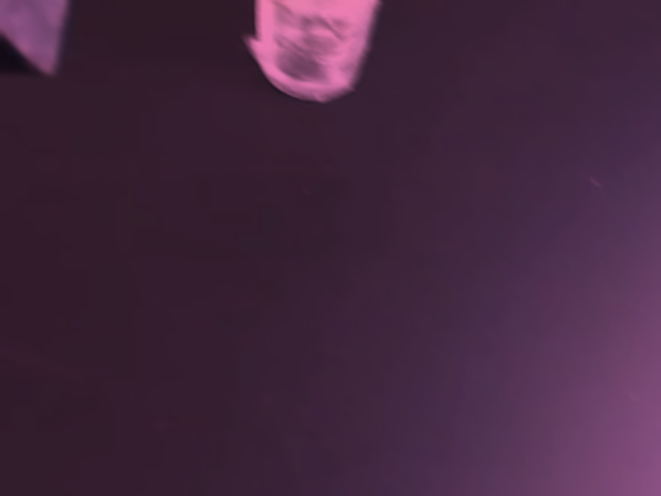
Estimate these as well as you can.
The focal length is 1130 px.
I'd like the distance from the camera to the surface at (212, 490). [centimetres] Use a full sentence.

The surface at (212, 490) appears at a camera distance of 48.0 cm.

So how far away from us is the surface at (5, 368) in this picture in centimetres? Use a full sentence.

In camera coordinates, the surface at (5, 368) has a depth of 49.1 cm.

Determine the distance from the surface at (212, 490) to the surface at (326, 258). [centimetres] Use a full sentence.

A straight line from the surface at (212, 490) to the surface at (326, 258) would be 11.6 cm long.

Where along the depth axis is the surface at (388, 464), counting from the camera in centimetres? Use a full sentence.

The surface at (388, 464) is at a depth of 49.8 cm.

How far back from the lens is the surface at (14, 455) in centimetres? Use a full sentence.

Along the camera's viewing axis, the surface at (14, 455) is 47.6 cm out.

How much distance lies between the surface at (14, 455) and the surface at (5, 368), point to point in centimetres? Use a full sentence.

The Euclidean distance from the surface at (14, 455) to the surface at (5, 368) measures 3.6 cm.

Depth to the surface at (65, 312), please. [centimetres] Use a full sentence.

Along the camera's viewing axis, the surface at (65, 312) is 50.5 cm out.

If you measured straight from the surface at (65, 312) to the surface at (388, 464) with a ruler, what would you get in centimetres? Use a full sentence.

The surface at (388, 464) lies at a distance from the surface at (65, 312) of about 14.7 cm.

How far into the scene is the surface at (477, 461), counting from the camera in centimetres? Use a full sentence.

The photo places the surface at (477, 461) at a depth of 50.5 cm.

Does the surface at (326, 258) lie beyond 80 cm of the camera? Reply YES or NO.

NO

